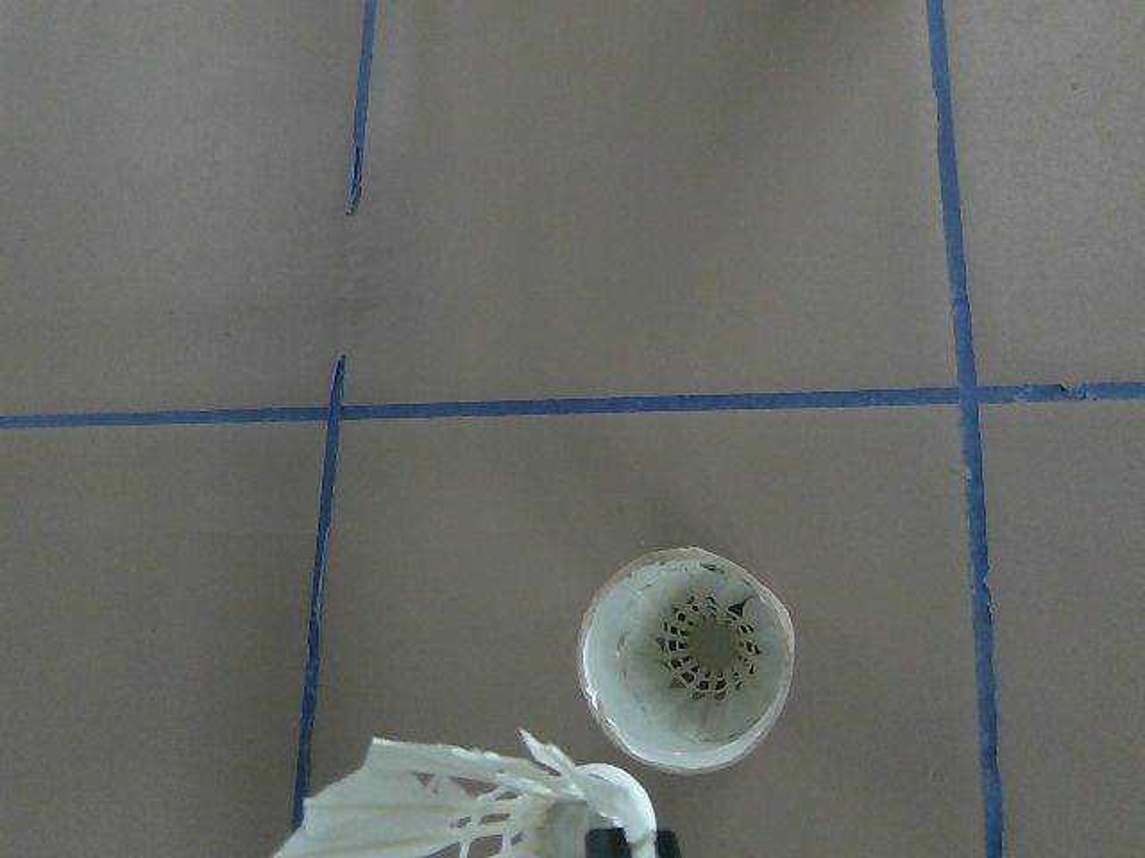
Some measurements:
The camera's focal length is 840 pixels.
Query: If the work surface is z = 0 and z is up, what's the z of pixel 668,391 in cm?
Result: 0.0
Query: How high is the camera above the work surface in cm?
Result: 49.5
